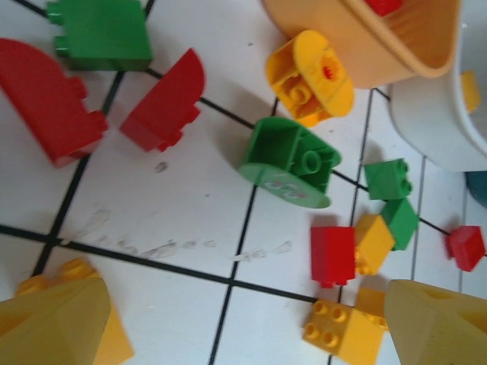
Q1. 2 centimetres wide hole, the yellow lego at pixel column 308, row 79 pass or not
True or false?
A1. False.

Q2. Do you know how wide the red lego at pixel column 154, row 125 is?
A2. 2.3 centimetres.

Q3. What's your best estimate of how long the red lego at pixel column 154, row 125 is?
A3. 4.9 centimetres.

Q4. Is the yellow lego at pixel column 308, row 79 farther from the camera than the orange bin, or is it the other way around?
A4. The orange bin.

